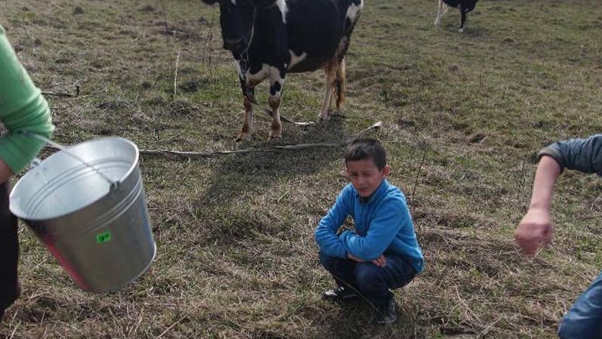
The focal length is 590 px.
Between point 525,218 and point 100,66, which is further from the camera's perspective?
point 100,66

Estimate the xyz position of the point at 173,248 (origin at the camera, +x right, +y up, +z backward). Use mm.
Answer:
(-778, -481, -3497)

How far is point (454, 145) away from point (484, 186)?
4.01ft

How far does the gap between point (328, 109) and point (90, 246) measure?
5.29m

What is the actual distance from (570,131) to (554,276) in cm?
356

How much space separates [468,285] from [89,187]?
2.18 meters

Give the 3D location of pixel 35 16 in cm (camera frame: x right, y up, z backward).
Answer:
(-519, 298, -1123)

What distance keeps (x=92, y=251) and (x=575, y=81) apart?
8875 mm

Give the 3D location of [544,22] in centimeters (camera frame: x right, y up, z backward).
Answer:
(590, 357, -1520)

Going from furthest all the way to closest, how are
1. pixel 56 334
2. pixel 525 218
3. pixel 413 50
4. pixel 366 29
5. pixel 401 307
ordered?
pixel 366 29 > pixel 413 50 > pixel 401 307 > pixel 56 334 > pixel 525 218

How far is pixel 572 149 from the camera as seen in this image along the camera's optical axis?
88.3 inches

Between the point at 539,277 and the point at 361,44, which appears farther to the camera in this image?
the point at 361,44

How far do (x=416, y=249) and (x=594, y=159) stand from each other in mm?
890

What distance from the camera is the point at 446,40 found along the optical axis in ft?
41.8

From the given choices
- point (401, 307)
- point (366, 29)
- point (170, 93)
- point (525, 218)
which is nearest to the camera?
point (525, 218)

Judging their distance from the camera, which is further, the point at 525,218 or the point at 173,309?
the point at 173,309

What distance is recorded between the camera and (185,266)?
332 cm

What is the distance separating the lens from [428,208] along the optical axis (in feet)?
14.1

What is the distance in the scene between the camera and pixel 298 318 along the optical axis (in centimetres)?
284

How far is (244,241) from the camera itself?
12.0 ft

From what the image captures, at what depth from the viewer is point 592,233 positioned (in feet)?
13.6

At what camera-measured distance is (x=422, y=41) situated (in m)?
12.6

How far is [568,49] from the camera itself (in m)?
12.0
